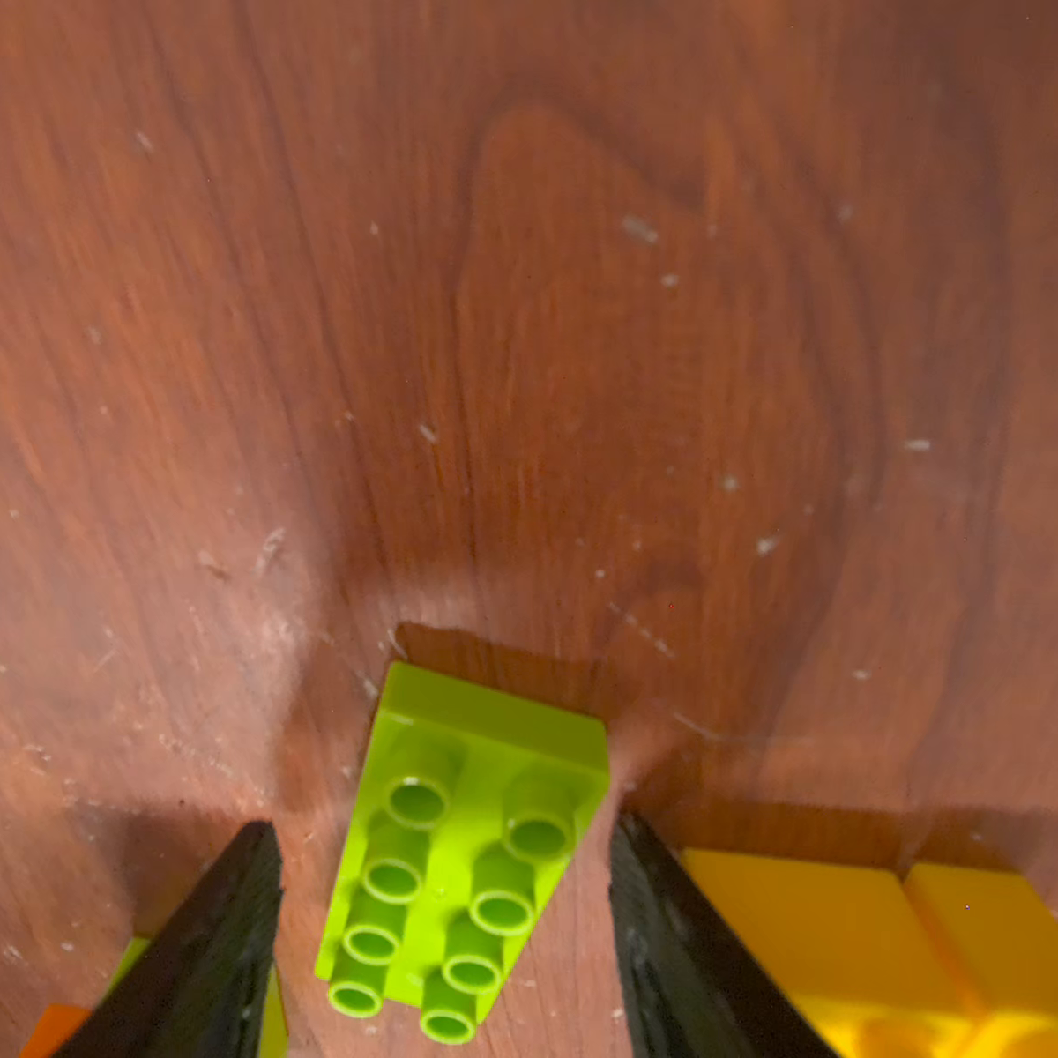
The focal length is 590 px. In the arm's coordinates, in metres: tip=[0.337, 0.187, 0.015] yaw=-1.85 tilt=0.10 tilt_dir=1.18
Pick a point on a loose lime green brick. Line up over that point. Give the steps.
Loose lime green brick: pixel (472, 853)
Spot straight below the gripper: (456, 859)
Offset right in the picture: about 0.003 m
Offset up in the picture: about 0.012 m
Picture right, in the arm's axes = (cos(yaw), sin(yaw)) = (cos(-1.85), sin(-1.85)) = (-0.276, -0.961)
Picture up, in the arm's axes = (-sin(yaw), cos(yaw)) = (0.961, -0.276)
Move = offset right * picture right + offset up * picture up = 0.003 * (-0.276, -0.961) + 0.012 * (0.961, -0.276) = (0.011, -0.006) m
Goal = tip + move = (0.337, 0.187) + (0.011, -0.006) = (0.348, 0.181) m
Length of the move = sqrt(0.011^2 + (-0.006)^2) = 0.013 m
Already lined up (within 0.02 m)? 0.013 < 0.02, so yes
